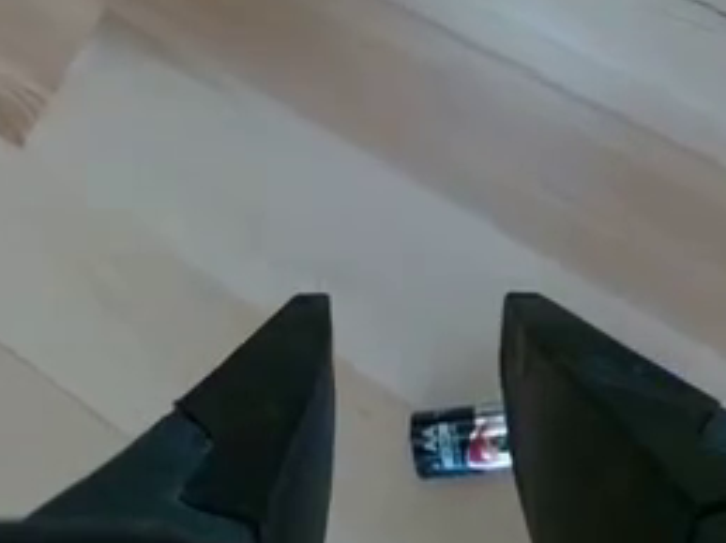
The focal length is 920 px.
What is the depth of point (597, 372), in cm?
8.3
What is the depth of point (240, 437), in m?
0.071
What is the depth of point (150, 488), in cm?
6.4
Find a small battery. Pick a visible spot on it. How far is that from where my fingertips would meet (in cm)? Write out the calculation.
Where the fingertips would meet: at (412, 341), depth ~ 10.9 cm
Small battery: at (460, 440), depth ~ 19.1 cm
Ahead = object depth - fingertip depth = 19.1 - 10.9 = 8.2 cm
Right of the fingertips ~ 1.8 cm
Down from the fingertips ~ 3.4 cm
Distance = sqrt(ahead**2 + right**2 + down**2) = sqrt(8.2**2 + 1.8**2 + 3.4**2) = 9.1 cm
